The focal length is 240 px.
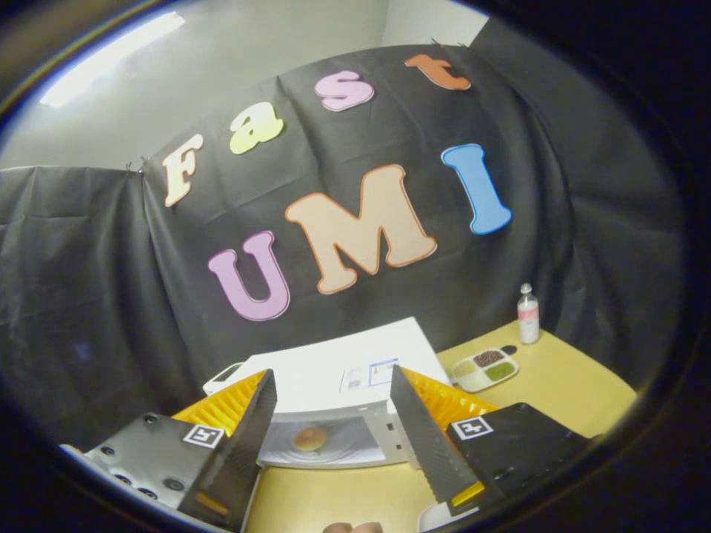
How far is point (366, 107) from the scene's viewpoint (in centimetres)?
58.6

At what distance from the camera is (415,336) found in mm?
399

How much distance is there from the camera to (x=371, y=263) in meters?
0.65

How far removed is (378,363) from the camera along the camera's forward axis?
1.119ft

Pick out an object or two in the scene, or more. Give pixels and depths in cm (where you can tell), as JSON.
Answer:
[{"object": "round bun", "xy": [311, 438]}, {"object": "microwave", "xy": [334, 370]}, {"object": "bottle", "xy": [526, 313], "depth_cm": 50.8}, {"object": "divided dish", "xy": [484, 367], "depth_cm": 49.5}]

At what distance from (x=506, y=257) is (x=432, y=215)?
28.2 centimetres

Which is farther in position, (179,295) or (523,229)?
(179,295)

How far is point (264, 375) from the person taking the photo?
0.416 ft

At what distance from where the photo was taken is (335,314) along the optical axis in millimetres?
684

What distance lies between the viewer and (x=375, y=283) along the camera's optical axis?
2.166 feet

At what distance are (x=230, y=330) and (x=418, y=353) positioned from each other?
67.2cm

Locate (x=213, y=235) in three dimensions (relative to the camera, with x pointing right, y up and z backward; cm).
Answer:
(-47.3, 12.4, -68.8)

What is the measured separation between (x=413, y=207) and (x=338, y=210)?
209 mm

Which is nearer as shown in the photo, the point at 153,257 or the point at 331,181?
the point at 331,181

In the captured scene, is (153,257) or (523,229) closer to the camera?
(523,229)

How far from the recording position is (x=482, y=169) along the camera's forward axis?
1.941 ft

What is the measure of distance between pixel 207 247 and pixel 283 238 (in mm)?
298

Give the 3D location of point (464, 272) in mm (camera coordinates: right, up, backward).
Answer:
(318, -19, -641)
